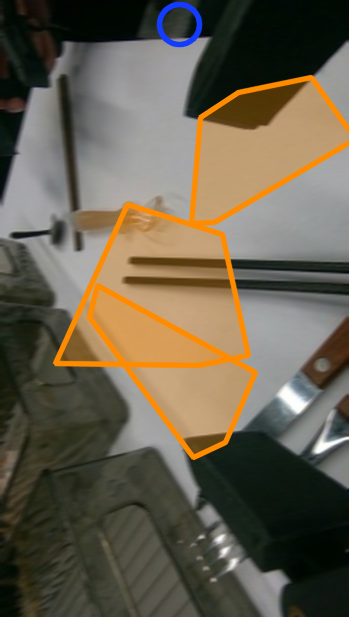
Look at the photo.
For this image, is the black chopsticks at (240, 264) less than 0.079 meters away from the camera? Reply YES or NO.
NO.

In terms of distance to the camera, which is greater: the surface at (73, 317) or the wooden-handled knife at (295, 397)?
The surface at (73, 317).

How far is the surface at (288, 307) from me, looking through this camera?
Approx. 0.16 meters.

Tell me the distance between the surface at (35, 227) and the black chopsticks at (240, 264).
Approx. 0.33 meters.

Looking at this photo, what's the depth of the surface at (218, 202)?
Approx. 0.20 meters.

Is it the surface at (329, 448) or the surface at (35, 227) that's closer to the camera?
The surface at (329, 448).

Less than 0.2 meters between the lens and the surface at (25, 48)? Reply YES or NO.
NO.

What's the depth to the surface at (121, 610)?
Approx. 0.13 meters.

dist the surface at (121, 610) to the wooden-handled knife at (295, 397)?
Approx. 0.12 meters.

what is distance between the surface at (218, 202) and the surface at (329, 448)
Approx. 0.15 meters.

